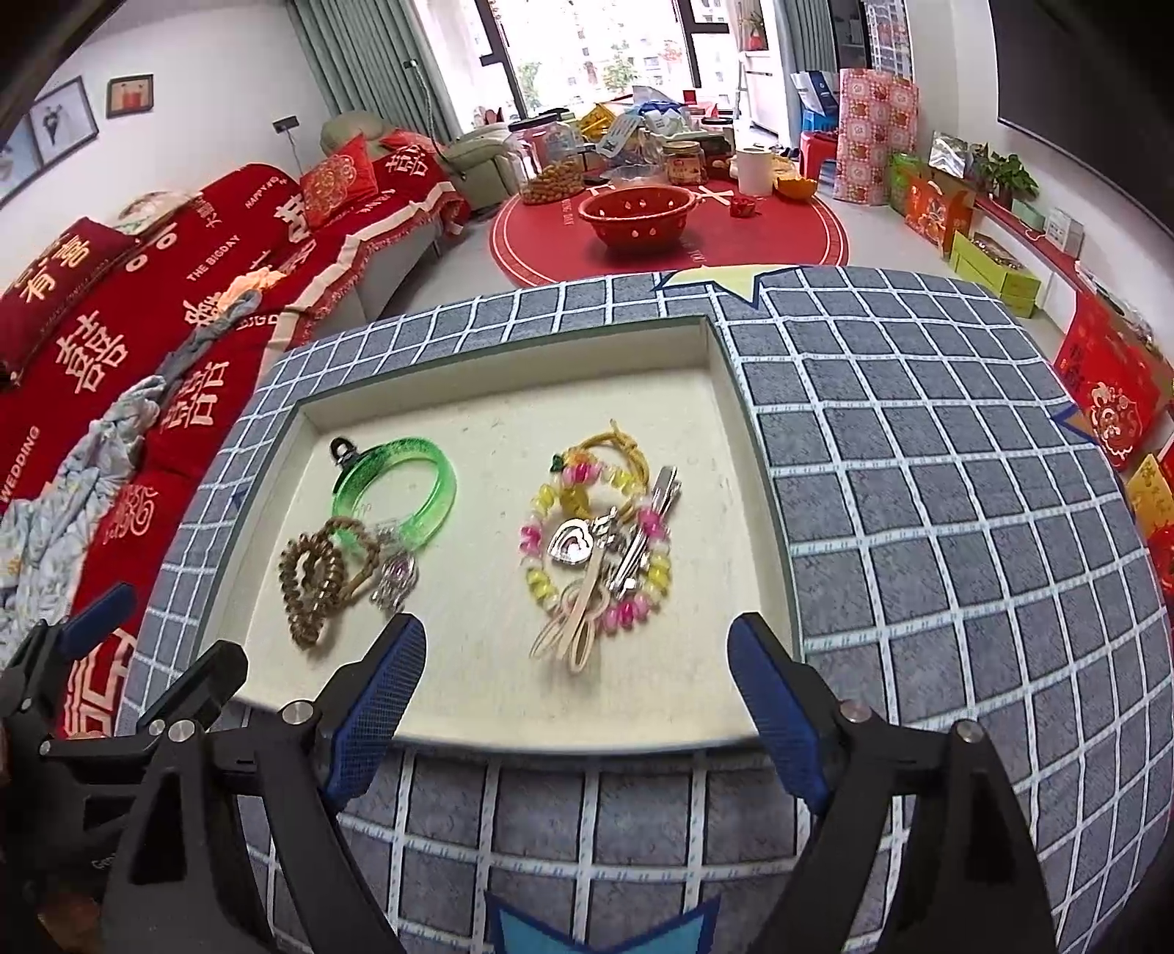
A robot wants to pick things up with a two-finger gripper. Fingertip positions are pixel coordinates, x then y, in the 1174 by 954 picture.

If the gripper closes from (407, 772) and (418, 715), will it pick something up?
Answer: No

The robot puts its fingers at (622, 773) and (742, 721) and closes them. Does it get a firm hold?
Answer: No

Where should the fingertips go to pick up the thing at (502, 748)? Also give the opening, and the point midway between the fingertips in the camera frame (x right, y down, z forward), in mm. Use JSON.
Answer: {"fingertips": [[577, 787], [578, 722]], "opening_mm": 25, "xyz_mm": [1, 91, 144]}

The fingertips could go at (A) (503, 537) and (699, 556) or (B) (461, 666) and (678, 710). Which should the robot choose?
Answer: A

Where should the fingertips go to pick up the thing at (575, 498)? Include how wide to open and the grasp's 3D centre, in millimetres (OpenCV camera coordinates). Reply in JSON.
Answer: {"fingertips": [[506, 530], [696, 536]], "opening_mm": 85, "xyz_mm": [10, 14, 197]}

